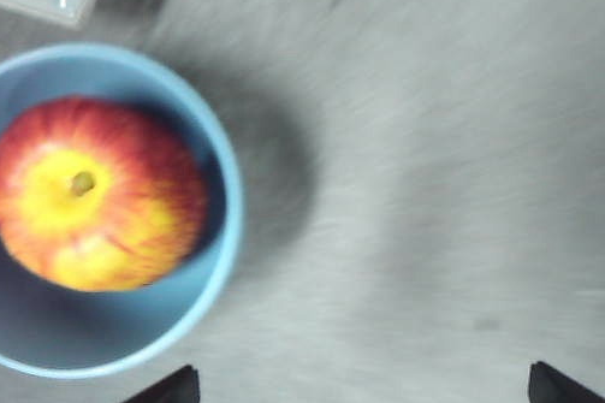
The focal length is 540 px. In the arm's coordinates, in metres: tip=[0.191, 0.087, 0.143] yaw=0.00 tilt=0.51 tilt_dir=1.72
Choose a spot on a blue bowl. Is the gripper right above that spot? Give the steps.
Blue bowl: pixel (37, 327)
Going straight down, the gripper lands at: (386, 353)
Error right in the picture ≈ -0.133 m
Error up in the picture ≈ 0.010 m
Picture right, in the arm's axes = (cos(yaw), sin(yaw)) = (cos(0.00), sin(0.00)) = (1.000, 0.000)
Picture up, in the arm's axes = (-sin(yaw), cos(yaw)) = (0.000, 1.000)
Move = error right · picture right + error up · picture up = -0.133 · (1.000, 0.000) + 0.010 · (0.000, 1.000) = (-0.133, 0.010) m
New position = tip + move = (0.191, 0.087) + (-0.133, 0.010) = (0.058, 0.097) m
Length of the move = √((-0.133)² + 0.010²) = 0.133 m
Lined up (within 0.02 m)? 0.133 ≥ 0.02, so no
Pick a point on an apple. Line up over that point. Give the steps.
Apple: pixel (94, 195)
Going straight down, the gripper lands at: (386, 353)
Error right in the picture ≈ -0.098 m
Error up in the picture ≈ 0.055 m
Picture right, in the arm's axes = (cos(yaw), sin(yaw)) = (cos(0.00), sin(0.00)) = (1.000, 0.000)
Picture up, in the arm's axes = (-sin(yaw), cos(yaw)) = (0.000, 1.000)
Move = error right · picture right + error up · picture up = -0.098 · (1.000, 0.000) + 0.055 · (0.000, 1.000) = (-0.098, 0.055) m
New position = tip + move = (0.191, 0.087) + (-0.098, 0.055) = (0.093, 0.142) m
Length of the move = √((-0.098)² + 0.055²) = 0.112 m
Lined up before the move (within 0.02 m)? 0.112 ≥ 0.02, so no
